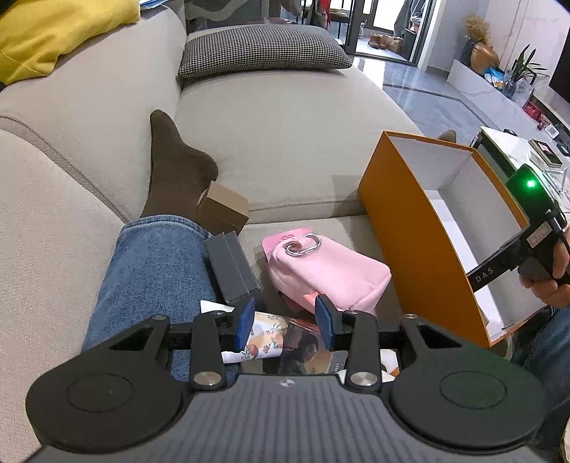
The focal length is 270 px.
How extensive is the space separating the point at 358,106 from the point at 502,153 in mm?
508

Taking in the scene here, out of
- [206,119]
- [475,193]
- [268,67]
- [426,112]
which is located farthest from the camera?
[426,112]

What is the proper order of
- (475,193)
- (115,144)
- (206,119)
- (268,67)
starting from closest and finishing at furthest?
(115,144)
(475,193)
(206,119)
(268,67)

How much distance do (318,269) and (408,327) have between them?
0.151m

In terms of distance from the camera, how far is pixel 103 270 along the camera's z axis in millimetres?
224

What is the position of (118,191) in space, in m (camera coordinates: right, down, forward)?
(-0.218, -0.060, 0.292)

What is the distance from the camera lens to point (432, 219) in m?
0.234

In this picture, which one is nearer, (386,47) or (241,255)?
(241,255)

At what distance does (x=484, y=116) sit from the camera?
1568 millimetres

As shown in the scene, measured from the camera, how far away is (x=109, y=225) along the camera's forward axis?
257 millimetres

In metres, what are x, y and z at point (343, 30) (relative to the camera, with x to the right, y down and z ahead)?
(0.491, -1.793, 1.738)

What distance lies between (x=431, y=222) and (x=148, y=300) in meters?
0.261

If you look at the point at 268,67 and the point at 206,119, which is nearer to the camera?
the point at 206,119

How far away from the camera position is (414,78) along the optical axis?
1820 mm

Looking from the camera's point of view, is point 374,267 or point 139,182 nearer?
point 374,267

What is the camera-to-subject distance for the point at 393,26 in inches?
91.32

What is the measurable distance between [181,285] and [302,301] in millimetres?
102

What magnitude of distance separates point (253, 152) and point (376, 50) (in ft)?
8.931

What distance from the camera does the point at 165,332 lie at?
8.2cm

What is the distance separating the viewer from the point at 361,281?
0.718ft

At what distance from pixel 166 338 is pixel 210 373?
0.029 meters

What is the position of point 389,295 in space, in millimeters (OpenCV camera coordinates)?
(126, 71, 305)

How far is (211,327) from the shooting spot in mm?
87
